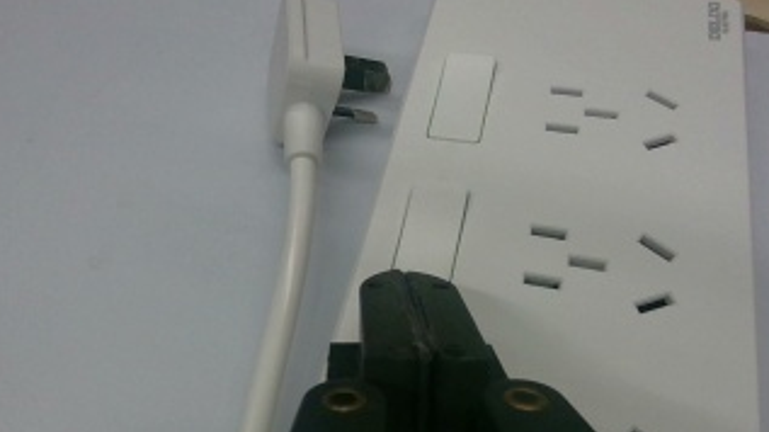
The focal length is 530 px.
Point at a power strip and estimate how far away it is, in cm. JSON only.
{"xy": [564, 195], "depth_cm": 12.6}
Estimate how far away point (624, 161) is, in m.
0.13
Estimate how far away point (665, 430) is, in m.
0.10
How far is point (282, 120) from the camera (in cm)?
15.5
